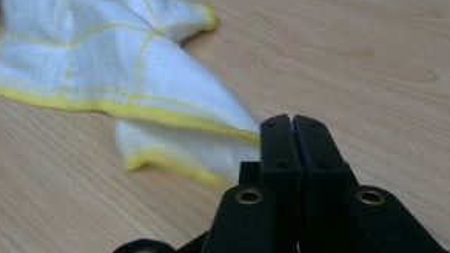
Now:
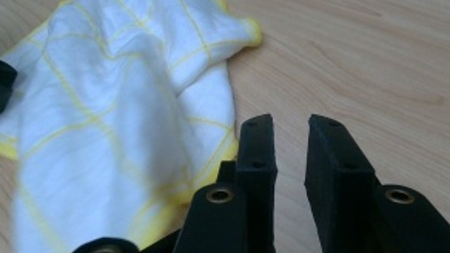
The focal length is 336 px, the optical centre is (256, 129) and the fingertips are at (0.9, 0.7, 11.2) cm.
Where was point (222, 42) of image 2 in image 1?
[176, 24]
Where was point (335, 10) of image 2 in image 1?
out of view
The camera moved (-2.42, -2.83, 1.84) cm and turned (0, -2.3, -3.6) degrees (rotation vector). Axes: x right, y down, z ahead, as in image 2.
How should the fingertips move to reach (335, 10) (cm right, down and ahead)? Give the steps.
Same point in image 1: out of view, so can't triangulate
Depth ~ 27.0 cm
Right of the camera = (x - centre x) * depth / focal length = (335 - 256) * 27.0 / 336 = 6.3 cm
Down from the camera = (y - centre y) * depth / focal length = (10 - 129) * 27.0 / 336 = -9.6 cm
Offset = (right, down, depth) - fingertips = (6.3, -9.6, 27.0) - (0.9, 0.7, 11.2) = (5.4, -10.3, 15.8) cm
Between the fingers? no
